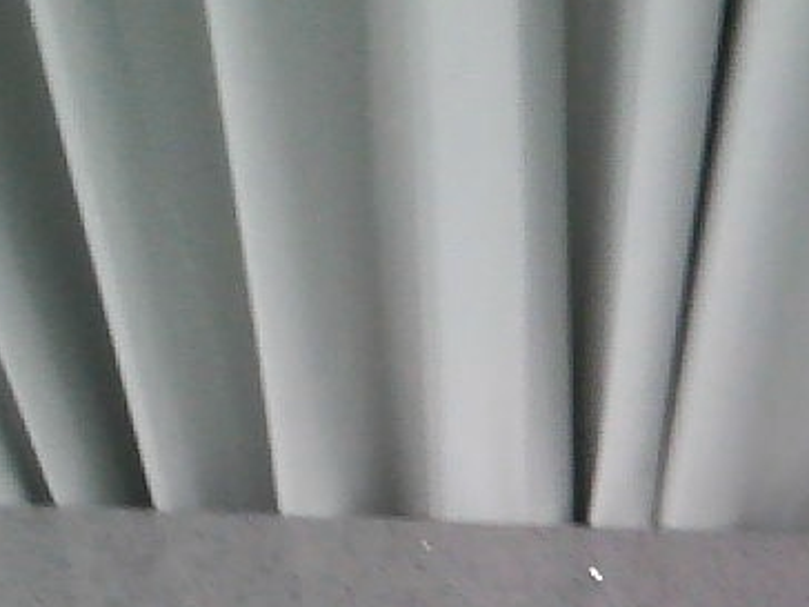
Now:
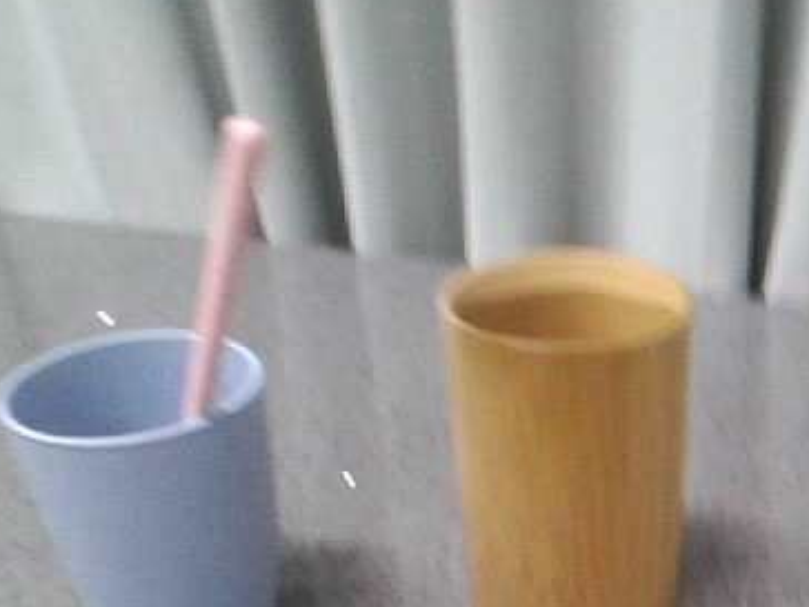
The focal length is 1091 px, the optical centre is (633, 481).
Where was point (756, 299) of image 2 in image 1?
[582, 528]
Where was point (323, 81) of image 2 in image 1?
[108, 341]
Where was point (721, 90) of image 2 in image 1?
[524, 345]
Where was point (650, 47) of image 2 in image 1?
[449, 306]
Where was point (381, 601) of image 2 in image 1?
out of view
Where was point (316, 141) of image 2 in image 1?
[107, 399]
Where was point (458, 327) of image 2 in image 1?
out of view
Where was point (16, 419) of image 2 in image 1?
out of view
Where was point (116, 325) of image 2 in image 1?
out of view
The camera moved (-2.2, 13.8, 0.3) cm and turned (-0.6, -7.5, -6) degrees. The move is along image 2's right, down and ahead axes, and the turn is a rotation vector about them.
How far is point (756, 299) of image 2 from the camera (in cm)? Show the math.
In image 1: (582, 528)
Lens distortion: small
Corrected for the turn = (582, 528) rotated by (0.6, 7.5, 6) degrees = (721, 519)
Shift in y = 519 - 299 = 220 px
Pixels from centre = 519 - 481 = 38 px
Depth = (focal length * move down - pixels from centre * move ahead) / shift = (1091 * 13.8 - 38 * 0.3) / 220 = (15055.8 - 11.4) / 220 = 15044.4 / 220 = 68.4 cm
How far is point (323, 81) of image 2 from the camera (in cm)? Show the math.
In image 1: (108, 341)
Lens distortion: small
Corrected for the turn = (108, 341) rotated by (0.6, 7.5, 6) degrees = (290, 293)
Shift in y = 293 - 81 = 212 px
Pixels from centre = 293 - 481 = -188 px
Depth = (focal length * move down - pixels from centre * move ahead) / shift = (1091 * 13.8 - (-188) * 0.3) / 212 = (15055.8 - (-56.4)) / 212 = 15112.2 / 212 = 71.3 cm
